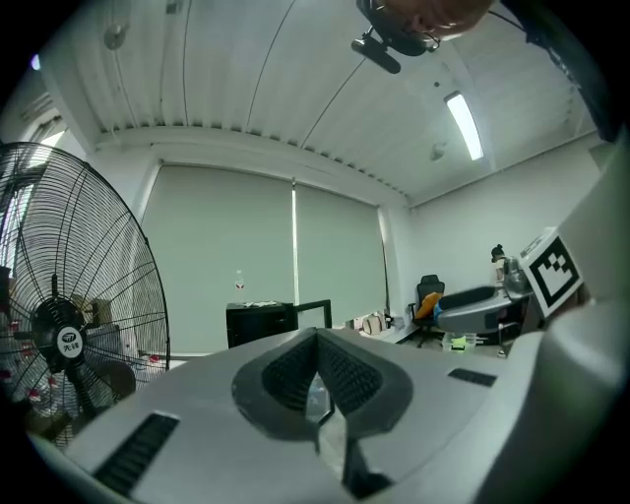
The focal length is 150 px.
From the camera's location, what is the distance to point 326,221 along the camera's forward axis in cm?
212.9

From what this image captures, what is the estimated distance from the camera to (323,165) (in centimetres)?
198.9

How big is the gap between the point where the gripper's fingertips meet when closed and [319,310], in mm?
1029

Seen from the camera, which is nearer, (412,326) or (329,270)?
(329,270)

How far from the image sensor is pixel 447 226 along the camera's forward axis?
7.599 feet

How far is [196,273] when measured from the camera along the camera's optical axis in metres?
1.27

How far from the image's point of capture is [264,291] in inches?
61.00

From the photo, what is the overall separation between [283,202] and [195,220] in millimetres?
1072

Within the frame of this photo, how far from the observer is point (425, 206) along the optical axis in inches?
107.41

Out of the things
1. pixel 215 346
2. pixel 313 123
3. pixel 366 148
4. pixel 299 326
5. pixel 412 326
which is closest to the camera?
pixel 299 326

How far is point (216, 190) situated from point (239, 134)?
31.54 inches

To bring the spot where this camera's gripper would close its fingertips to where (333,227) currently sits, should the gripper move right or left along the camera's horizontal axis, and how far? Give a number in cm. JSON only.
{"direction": "right", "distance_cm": 28.2}

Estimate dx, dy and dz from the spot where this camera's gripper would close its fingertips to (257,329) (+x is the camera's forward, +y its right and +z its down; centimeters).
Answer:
(72.0, -35.4, 41.7)

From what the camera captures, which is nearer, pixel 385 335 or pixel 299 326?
pixel 299 326

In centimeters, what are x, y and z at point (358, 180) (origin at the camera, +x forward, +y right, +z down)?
(229.0, 75.7, -121.8)

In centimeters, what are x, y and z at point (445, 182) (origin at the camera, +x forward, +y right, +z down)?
(225.9, 266.9, -143.3)

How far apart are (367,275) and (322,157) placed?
77.63 inches

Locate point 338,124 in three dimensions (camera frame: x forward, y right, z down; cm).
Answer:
(145.4, 29.7, -155.6)

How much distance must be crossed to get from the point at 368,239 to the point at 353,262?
0.57m

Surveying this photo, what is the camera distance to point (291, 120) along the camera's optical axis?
1403 millimetres

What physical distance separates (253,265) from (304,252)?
0.64 metres

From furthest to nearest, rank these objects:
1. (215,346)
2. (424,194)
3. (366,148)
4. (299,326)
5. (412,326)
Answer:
(424,194) → (412,326) → (366,148) → (215,346) → (299,326)

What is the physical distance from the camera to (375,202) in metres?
2.71

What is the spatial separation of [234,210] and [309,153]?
1326 mm

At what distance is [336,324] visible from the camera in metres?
1.86

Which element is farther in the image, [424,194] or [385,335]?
[424,194]

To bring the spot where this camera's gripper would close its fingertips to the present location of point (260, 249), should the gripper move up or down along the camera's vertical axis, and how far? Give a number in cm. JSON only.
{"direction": "up", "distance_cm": 9.5}
